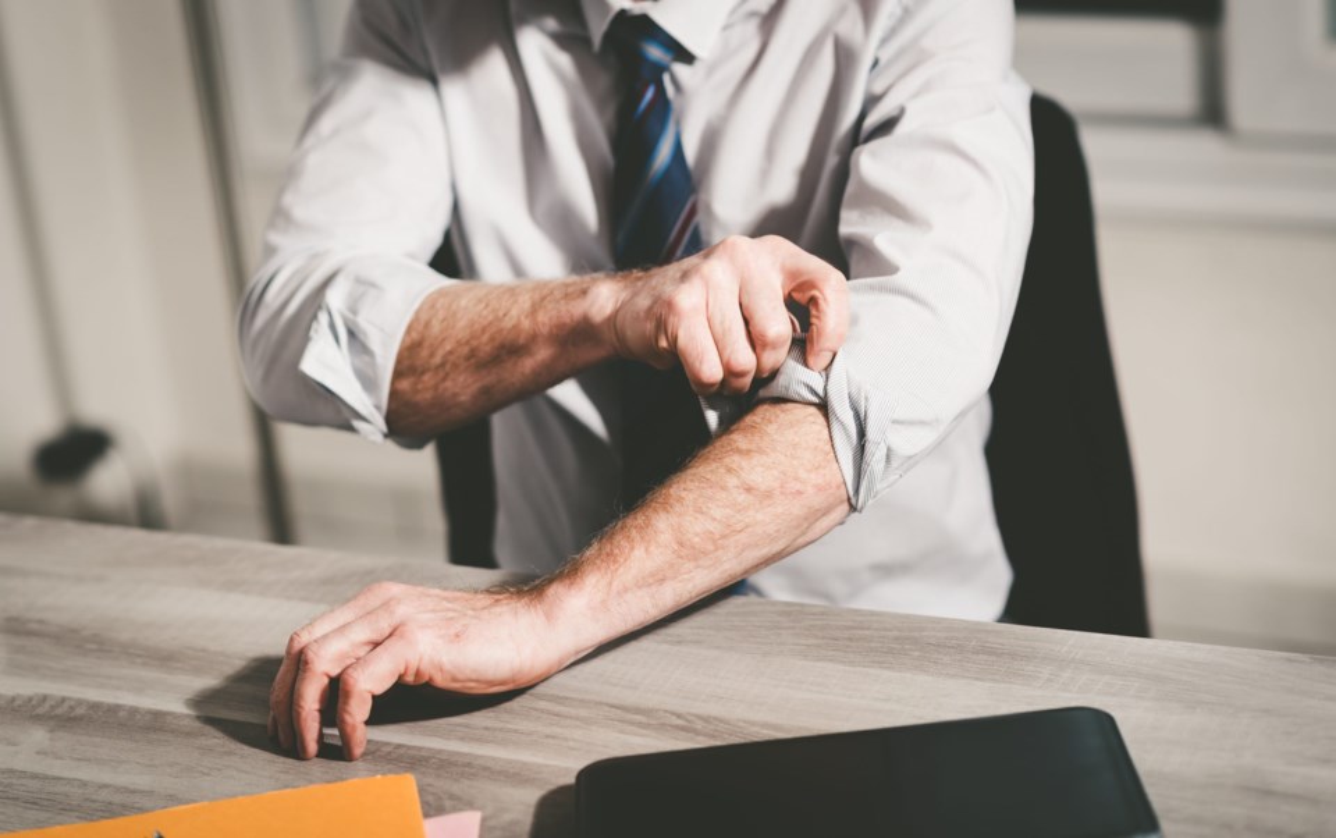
Input: Give me the depth of the necktie knot at (643, 46). A rough figure will do.
Output: Somewhere near 1.3 m.
